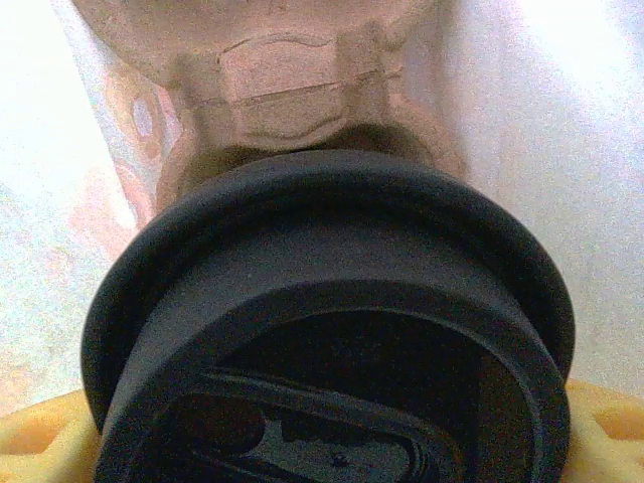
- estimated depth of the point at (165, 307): 0.061 m
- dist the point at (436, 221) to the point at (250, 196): 0.030 m
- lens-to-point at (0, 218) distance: 0.146 m
